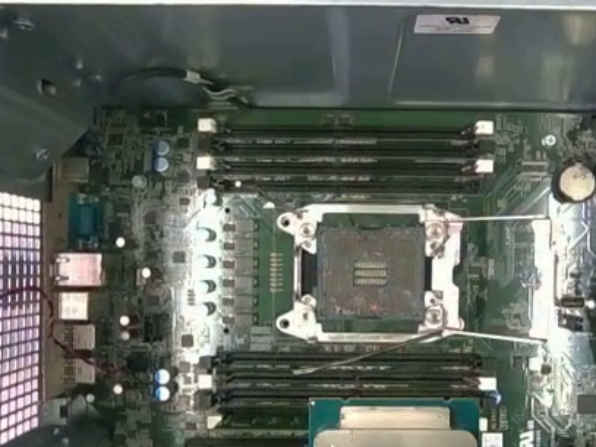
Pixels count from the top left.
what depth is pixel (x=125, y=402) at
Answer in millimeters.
329
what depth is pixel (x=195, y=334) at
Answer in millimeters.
329
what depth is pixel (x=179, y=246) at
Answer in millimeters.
333
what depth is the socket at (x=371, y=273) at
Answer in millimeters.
317
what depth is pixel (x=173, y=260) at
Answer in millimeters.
332
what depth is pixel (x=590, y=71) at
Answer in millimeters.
251
